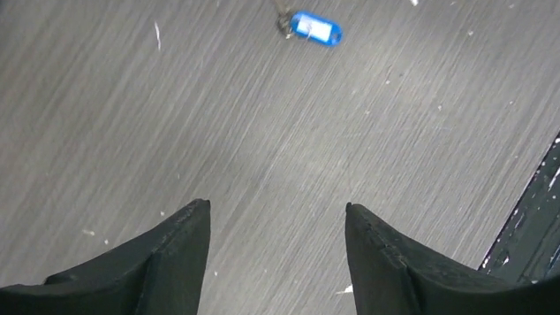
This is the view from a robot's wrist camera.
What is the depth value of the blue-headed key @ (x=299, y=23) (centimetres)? Roughly 34.7 cm from the viewpoint.
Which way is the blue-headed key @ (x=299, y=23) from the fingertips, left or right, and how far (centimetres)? Roughly 1.8 cm to the right.
